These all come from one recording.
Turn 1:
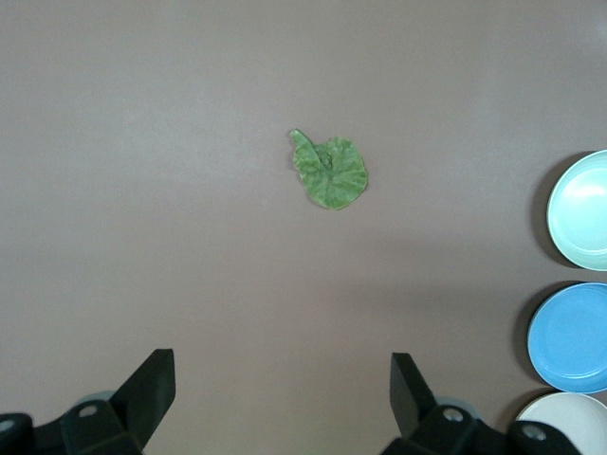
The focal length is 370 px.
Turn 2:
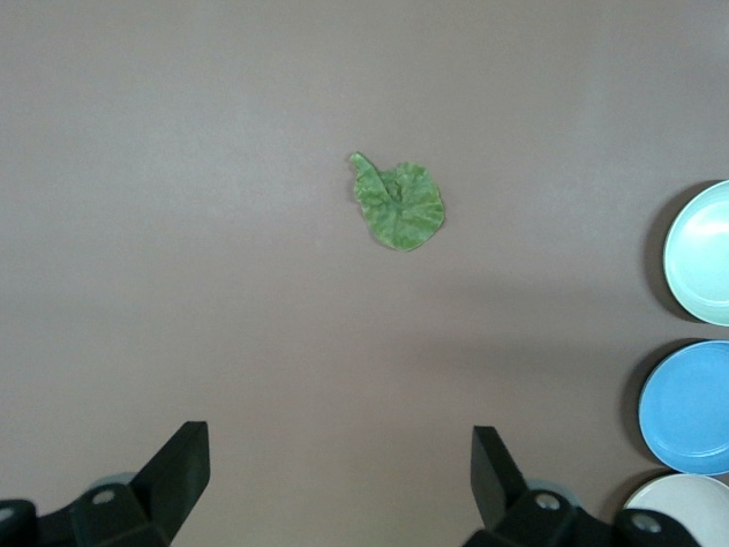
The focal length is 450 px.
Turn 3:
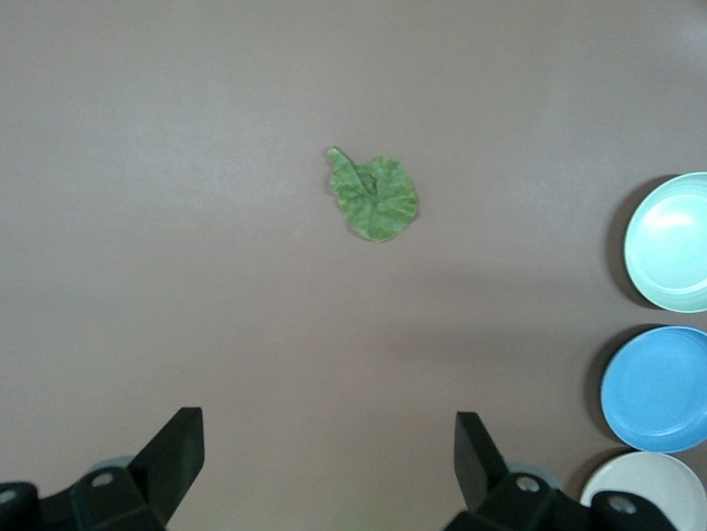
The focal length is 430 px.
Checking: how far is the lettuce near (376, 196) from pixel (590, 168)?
around 30.8 centimeters
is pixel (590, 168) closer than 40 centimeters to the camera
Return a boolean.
false
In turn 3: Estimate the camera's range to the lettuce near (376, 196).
around 60.0 centimeters
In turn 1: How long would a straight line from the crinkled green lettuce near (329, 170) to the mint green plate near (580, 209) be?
around 41.8 centimeters
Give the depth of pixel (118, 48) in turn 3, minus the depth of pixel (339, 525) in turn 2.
-8.9 centimeters
